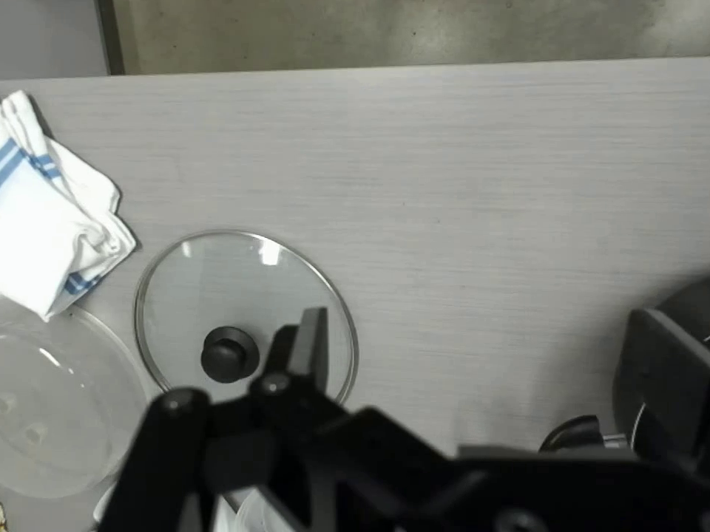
camera-to-spot at (87, 261) distance (centimetres) = 58
the spot at (391, 488) or the spot at (70, 207) farther away = spot at (70, 207)
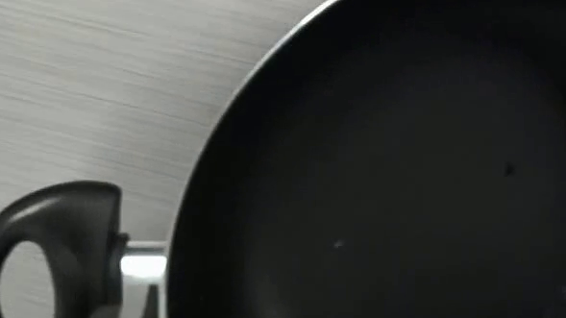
camera-to-spot at (227, 1) distance (centimetres) = 33
